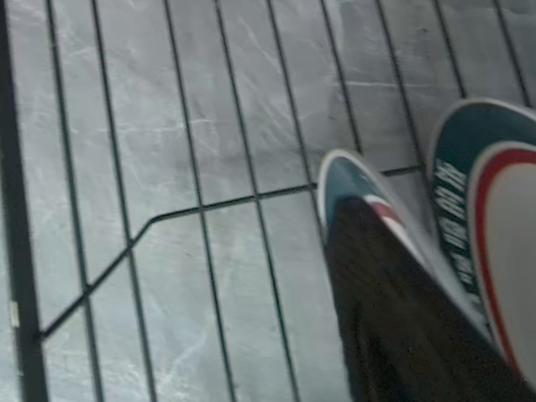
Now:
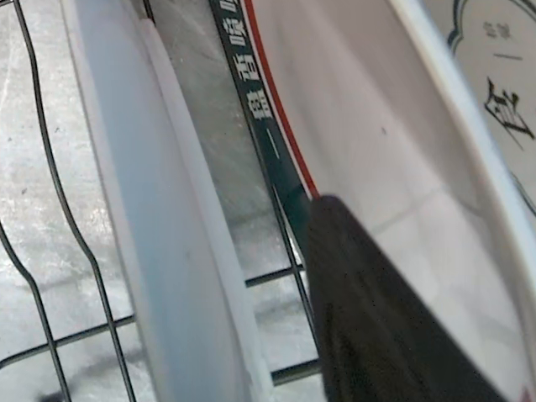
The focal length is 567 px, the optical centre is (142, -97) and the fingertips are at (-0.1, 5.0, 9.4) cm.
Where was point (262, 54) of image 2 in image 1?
[492, 298]
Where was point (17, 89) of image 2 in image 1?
[237, 280]
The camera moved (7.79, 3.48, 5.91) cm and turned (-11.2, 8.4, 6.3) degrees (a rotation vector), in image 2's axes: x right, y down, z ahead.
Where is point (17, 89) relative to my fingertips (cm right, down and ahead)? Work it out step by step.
Match in image 1: (237, 280)
Lens distortion: small
Without the rotation = (237, 280) rotated by (11.2, -8.4, -6.3) degrees = (178, 126)
Shift in x = 178 - 17 = 161 px
Pixels from centre = 178 - 142 = 36 px
Depth = (focal length * move right - pixels from centre * move ahead) / shift = (567 * 7.79 - 36 * 5.91) / 161 = (4416.93 - 212.76) / 161 = 4204.17 / 161 = 26.1 cm
Right of the camera ≈ -5.8 cm
Down from the camera ≈ 8.0 cm
Offset = (right, down, depth) - fingertips = (-5.8, 8.0, 26.1) - (-0.1, 5.0, 9.4) = (-5.7, 3.0, 16.7) cm
Between the fingers? no
